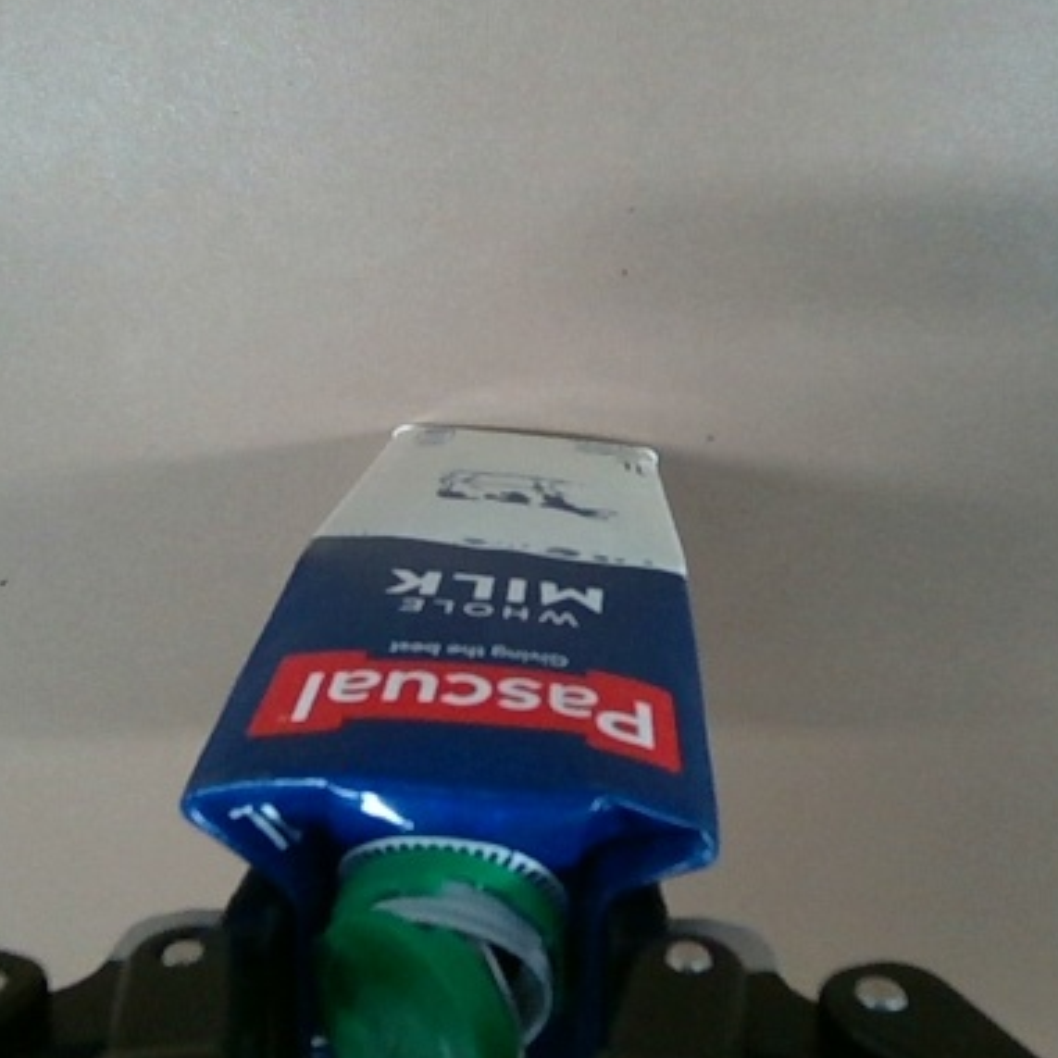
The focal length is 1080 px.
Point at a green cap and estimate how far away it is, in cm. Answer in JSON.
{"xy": [417, 1003], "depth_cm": 11.9}
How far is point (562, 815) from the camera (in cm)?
12.6
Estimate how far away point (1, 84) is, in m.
0.282
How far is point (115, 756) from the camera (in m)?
0.344
